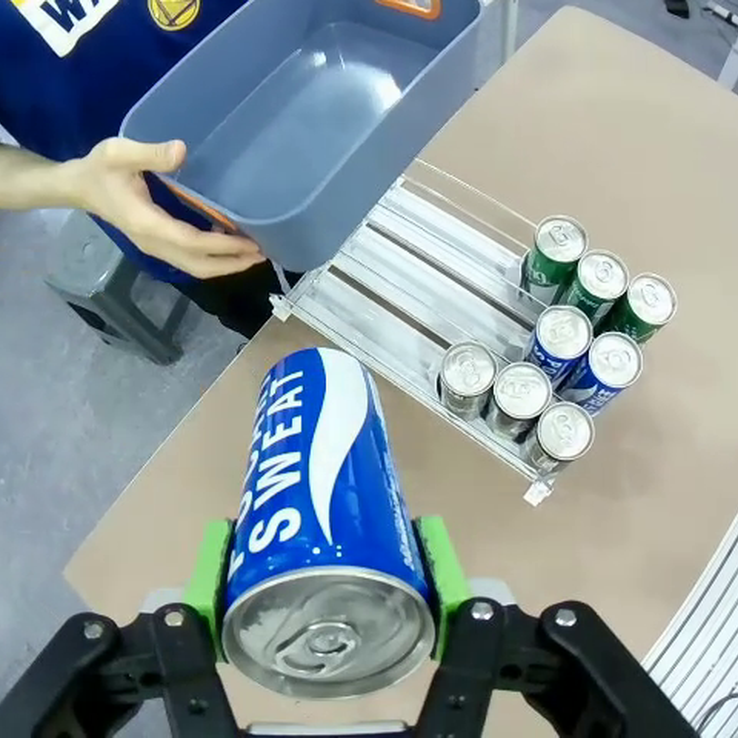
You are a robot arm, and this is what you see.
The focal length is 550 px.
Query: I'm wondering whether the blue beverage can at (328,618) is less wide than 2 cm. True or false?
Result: false
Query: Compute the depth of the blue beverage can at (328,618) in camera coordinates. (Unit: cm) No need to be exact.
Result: 11 cm
